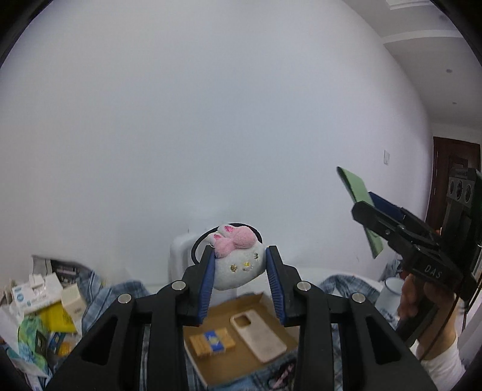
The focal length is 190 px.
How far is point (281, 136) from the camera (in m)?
0.547
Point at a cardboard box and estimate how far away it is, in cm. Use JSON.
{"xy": [241, 360], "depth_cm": 27.6}
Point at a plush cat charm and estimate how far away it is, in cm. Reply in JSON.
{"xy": [240, 255], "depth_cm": 11.4}
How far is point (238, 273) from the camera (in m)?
0.110
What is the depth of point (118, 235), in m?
0.431
